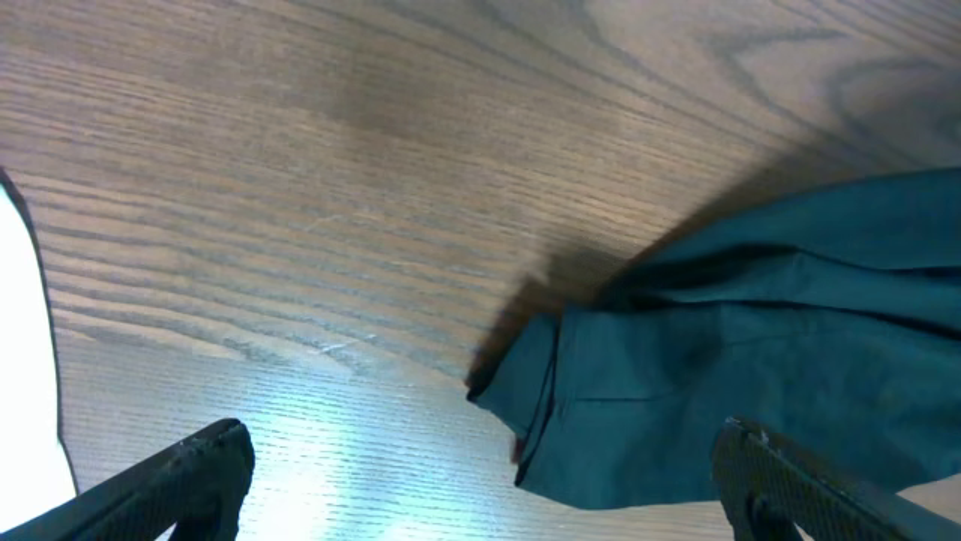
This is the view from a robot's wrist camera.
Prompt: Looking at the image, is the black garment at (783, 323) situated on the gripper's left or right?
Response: right

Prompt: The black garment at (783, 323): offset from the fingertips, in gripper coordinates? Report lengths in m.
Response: right by 0.20 meters; down by 0.10 meters; forward by 0.21 meters

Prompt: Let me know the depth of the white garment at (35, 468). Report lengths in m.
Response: 0.25 meters

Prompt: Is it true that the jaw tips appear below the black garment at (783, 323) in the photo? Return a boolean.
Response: true

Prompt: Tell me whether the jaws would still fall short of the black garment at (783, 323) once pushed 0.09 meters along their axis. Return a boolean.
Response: true

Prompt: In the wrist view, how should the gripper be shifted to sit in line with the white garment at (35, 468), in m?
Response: left by 0.23 meters; down by 0.13 meters

